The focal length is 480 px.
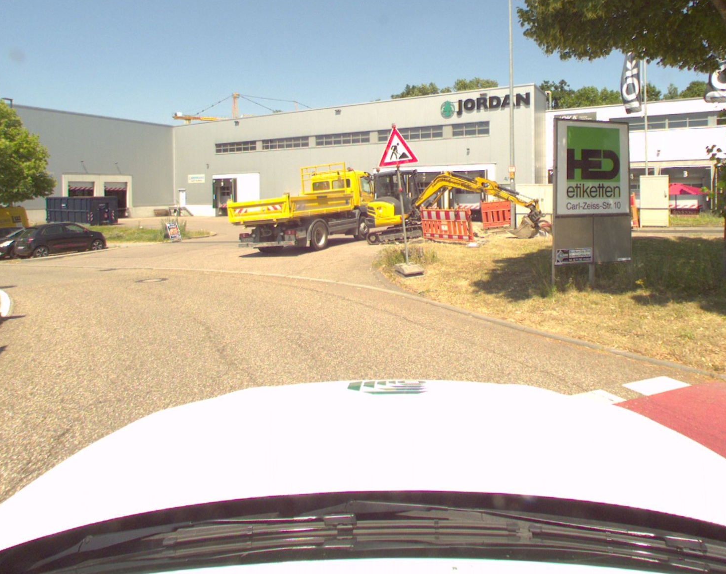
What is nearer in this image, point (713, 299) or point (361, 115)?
point (713, 299)

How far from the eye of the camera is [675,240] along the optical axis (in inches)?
438

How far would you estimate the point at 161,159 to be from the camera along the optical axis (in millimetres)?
58404

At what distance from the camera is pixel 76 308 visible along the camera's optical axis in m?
8.08

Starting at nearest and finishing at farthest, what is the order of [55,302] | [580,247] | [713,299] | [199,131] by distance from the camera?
[713,299] < [580,247] < [55,302] < [199,131]

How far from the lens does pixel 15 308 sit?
8.31 metres

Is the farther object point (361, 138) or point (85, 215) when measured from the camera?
point (361, 138)

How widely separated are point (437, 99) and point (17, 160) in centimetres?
3095

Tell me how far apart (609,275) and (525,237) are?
605 centimetres

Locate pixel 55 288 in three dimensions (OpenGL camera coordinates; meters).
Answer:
(-6.88, 0.02, -11.23)

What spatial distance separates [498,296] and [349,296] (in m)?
2.51

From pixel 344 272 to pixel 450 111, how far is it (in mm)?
33699

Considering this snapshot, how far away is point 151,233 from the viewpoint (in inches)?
1290

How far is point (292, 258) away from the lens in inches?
575

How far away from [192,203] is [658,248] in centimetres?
5707

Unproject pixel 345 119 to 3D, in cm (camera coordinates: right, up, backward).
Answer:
(-174, 1638, -4610)

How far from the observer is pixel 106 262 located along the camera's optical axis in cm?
1825

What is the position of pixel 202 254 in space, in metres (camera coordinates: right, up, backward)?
(-6.01, 1.24, -18.39)

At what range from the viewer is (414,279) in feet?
29.8

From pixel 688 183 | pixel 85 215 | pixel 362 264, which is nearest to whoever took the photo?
pixel 362 264

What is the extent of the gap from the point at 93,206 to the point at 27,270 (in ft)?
87.4

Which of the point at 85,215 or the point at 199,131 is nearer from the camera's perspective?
the point at 85,215

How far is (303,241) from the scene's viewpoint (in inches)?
621
